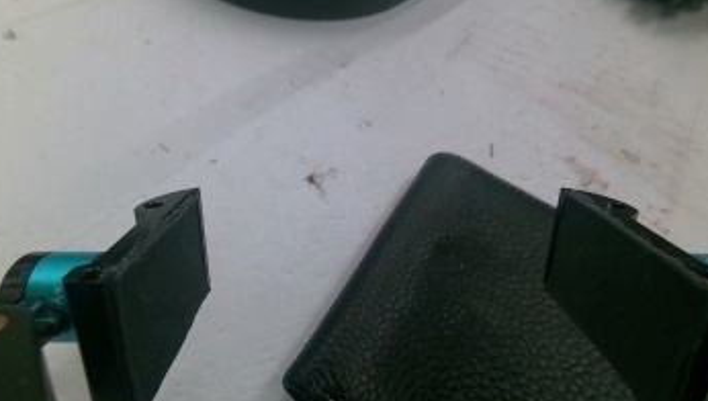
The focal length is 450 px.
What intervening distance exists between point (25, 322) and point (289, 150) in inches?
4.83

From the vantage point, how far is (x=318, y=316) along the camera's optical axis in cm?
13.4

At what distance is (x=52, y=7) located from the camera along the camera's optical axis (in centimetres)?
21.1

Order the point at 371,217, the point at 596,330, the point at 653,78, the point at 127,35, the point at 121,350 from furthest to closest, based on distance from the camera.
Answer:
1. the point at 653,78
2. the point at 127,35
3. the point at 371,217
4. the point at 596,330
5. the point at 121,350

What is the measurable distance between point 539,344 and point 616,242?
0.06m

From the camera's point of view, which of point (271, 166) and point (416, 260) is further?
point (271, 166)

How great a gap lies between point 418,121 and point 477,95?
0.04 metres

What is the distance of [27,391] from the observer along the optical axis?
4.8 centimetres

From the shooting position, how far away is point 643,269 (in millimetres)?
77

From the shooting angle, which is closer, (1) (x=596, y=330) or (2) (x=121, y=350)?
(2) (x=121, y=350)

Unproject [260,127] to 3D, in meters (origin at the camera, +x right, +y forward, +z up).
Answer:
(-0.038, 0.180, 0.030)

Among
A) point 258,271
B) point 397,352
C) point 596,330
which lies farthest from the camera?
point 258,271

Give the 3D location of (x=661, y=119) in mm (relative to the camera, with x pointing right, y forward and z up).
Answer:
(154, 227, 40)

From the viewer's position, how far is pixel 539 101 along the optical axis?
22.1 centimetres

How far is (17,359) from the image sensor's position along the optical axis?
52 mm

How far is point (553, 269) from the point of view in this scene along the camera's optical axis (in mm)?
103

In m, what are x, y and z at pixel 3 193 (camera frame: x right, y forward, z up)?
(-0.117, 0.143, 0.002)

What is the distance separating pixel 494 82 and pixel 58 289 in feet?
0.68

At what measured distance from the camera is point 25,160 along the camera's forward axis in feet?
0.50

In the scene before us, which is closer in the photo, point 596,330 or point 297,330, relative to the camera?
point 596,330

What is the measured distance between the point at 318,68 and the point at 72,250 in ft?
0.43

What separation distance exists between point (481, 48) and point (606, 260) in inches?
7.30

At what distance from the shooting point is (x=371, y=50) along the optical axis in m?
0.23
